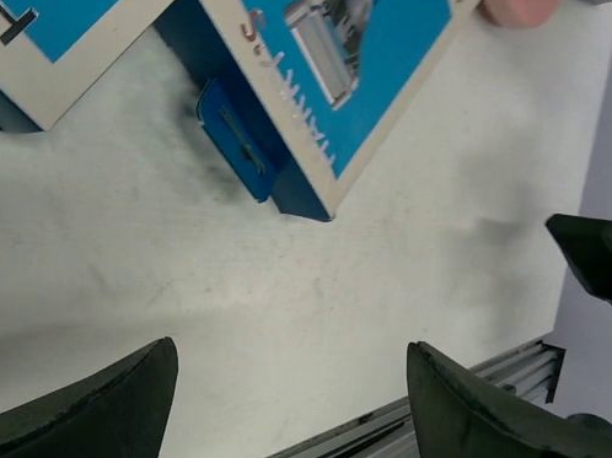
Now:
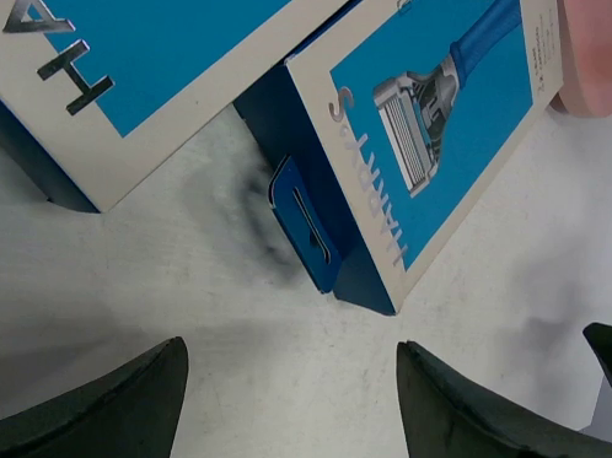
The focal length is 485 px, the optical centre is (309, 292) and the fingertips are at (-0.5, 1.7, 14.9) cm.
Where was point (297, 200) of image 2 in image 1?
[226, 118]
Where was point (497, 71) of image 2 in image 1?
out of view
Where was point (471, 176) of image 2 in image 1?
[394, 88]
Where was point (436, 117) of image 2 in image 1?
[352, 33]
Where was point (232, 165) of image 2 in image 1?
[165, 91]
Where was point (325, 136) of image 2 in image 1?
[239, 56]
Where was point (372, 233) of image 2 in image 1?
[299, 145]
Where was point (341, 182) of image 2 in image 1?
[260, 98]
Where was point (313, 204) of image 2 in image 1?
[243, 122]
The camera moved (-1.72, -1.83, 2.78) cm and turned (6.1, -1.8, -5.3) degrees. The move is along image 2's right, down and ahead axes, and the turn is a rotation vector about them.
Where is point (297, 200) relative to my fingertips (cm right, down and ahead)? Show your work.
Same point in image 1: (226, 118)
Lens distortion: small
Corrected for the turn = (226, 118) rotated by (-6.1, 1.8, 5.3) degrees = (257, 169)
Parallax in x = 257 - 297 = -40 px
Pixels from centre = 257 - 309 = -52 px
Depth = (focal length · move right - pixels from centre · move ahead) / parallax = (485 · (-1.72) - (-52) · 2.78) / (-40) = (-834.2 - (-144.56)) / (-40) = -689.64 / (-40) = 17.2 cm
Right of the camera = (x - centre x) · depth / focal length = (297 - 309) · 17.2 / 485 = -0.4 cm
Down from the camera = (y - centre y) · depth / focal length = (200 - 292) · 17.2 / 485 = -3.3 cm
Offset = (right, down, depth) - fingertips = (-0.4, -3.3, 17.2) - (-0.5, 1.7, 14.9) = (0.1, -5.0, 2.3) cm
Would the fingertips close on that exact spot? no
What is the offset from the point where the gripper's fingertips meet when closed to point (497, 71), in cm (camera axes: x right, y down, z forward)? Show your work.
Same point in image 1: out of view, so can't triangulate
Estimated depth ≈ 22.7 cm
Right of the camera ≈ 8.9 cm
Down from the camera ≈ -10.5 cm
Offset = (right, down, depth) - fingertips = (8.9, -10.5, 22.7) - (-0.5, 1.7, 14.9) = (9.4, -12.2, 7.8) cm
Would the fingertips close on that exact spot? no
